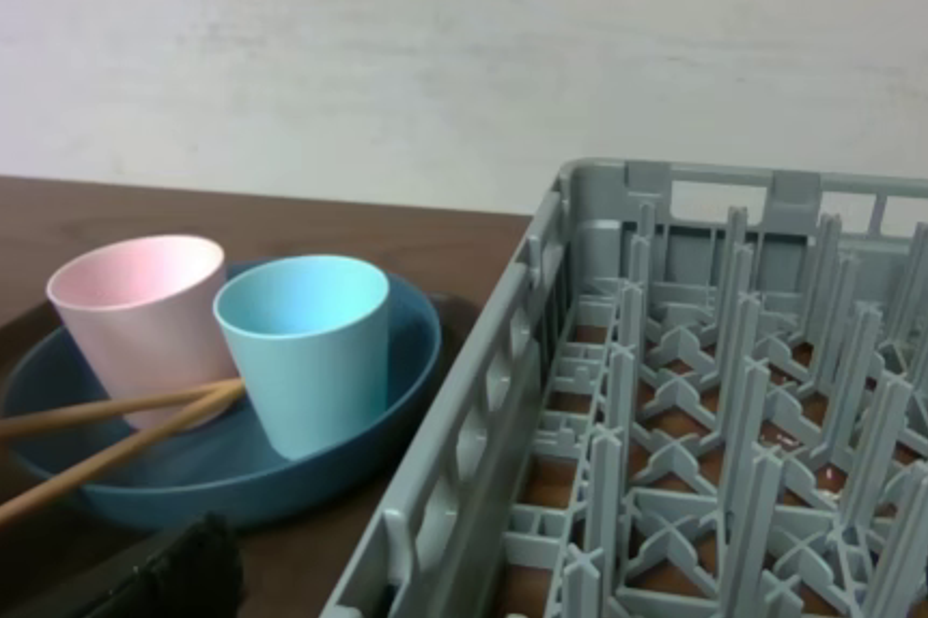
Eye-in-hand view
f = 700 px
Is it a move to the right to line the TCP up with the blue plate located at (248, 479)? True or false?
false
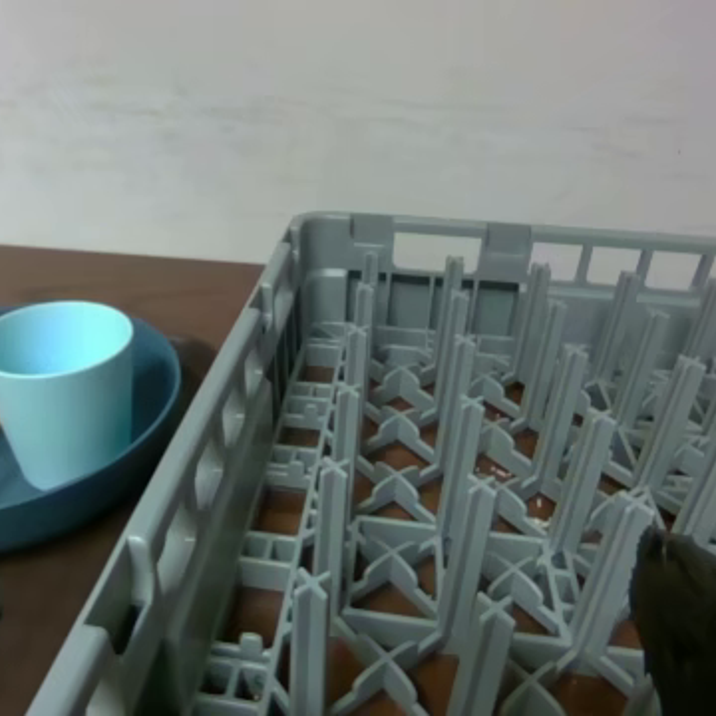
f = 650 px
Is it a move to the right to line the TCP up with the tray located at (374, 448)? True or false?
true
